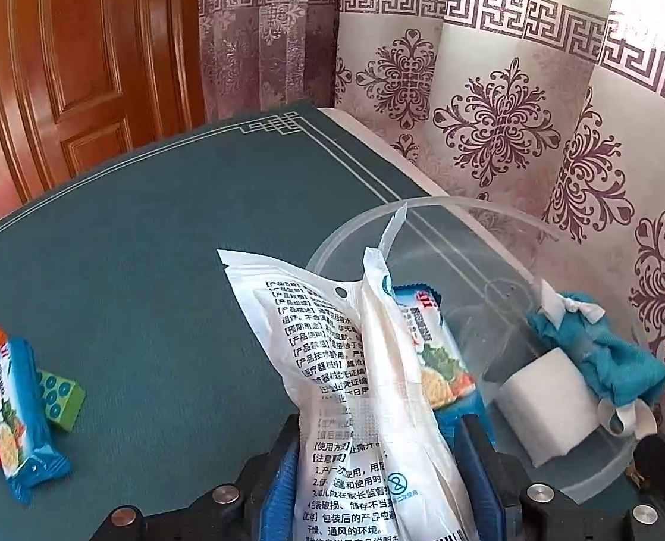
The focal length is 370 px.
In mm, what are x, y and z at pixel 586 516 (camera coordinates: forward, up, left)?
(52, -52, -54)

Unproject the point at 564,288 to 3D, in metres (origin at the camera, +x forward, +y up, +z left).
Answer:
(0.242, -0.009, -0.177)

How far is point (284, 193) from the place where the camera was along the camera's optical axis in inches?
13.20

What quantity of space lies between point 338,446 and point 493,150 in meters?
0.344

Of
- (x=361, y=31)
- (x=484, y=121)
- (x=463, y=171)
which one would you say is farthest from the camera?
(x=361, y=31)

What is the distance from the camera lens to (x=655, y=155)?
0.165 metres

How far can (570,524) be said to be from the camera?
0.160ft

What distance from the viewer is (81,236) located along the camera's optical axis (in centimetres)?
30.7

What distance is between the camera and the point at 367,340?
99 millimetres

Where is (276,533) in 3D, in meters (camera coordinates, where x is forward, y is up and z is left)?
(0.068, -0.059, 0.015)

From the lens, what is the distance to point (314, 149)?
0.401m

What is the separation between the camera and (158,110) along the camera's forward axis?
0.821 metres

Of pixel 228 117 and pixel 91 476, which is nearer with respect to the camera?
pixel 91 476

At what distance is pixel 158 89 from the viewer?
78.7 cm

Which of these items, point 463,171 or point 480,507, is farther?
point 463,171

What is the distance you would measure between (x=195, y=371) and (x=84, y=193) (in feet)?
1.047

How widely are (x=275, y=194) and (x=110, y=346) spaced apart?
0.193 metres

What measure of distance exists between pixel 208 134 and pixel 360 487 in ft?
1.557

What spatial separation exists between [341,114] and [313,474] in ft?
1.617

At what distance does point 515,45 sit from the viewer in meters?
0.249

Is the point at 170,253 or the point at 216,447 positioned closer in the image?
the point at 216,447

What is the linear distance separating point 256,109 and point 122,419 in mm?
478

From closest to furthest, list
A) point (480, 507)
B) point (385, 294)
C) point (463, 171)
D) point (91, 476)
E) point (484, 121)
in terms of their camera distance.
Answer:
point (480, 507) → point (385, 294) → point (91, 476) → point (484, 121) → point (463, 171)
